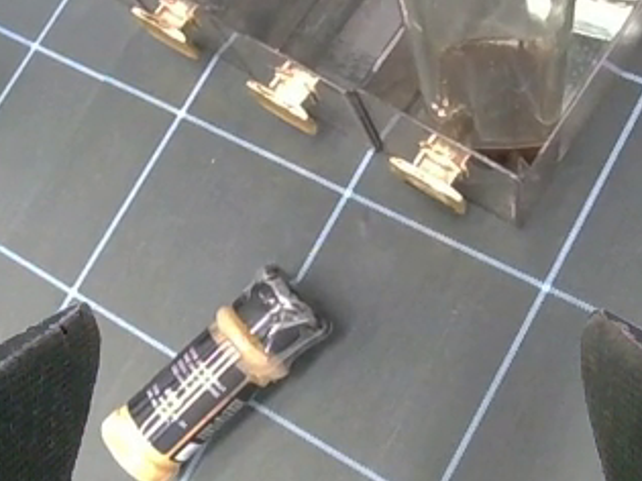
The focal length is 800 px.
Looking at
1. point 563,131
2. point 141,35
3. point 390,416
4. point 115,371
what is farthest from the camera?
point 141,35

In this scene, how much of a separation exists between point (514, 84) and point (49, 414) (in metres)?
0.198

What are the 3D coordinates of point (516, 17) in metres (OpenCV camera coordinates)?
(0.057, -0.065, 0.229)

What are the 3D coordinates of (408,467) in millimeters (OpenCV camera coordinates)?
(38, 98, 345)

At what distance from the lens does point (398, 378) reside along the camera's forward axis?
1.172 ft

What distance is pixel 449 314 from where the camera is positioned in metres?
0.359

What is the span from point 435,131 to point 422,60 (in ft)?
0.196

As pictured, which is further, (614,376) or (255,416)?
(255,416)

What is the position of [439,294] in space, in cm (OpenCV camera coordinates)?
(5.4, 2.5, 36.3)

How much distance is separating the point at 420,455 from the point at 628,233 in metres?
0.134

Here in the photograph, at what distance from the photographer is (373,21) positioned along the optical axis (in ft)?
1.346

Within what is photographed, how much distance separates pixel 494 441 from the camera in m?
0.339

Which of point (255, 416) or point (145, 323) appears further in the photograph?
point (145, 323)

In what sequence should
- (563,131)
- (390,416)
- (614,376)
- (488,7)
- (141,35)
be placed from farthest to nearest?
(141,35), (390,416), (563,131), (488,7), (614,376)

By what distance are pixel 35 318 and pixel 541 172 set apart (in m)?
0.262

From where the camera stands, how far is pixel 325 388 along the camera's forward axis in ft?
1.197

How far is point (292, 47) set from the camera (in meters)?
0.418

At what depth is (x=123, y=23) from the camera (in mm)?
453

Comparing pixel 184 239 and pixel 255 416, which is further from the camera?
pixel 184 239

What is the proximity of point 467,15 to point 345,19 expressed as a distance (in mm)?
195

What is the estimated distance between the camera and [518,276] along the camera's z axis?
0.355 meters

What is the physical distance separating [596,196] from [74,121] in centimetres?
27.8

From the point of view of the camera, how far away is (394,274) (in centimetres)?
37.1
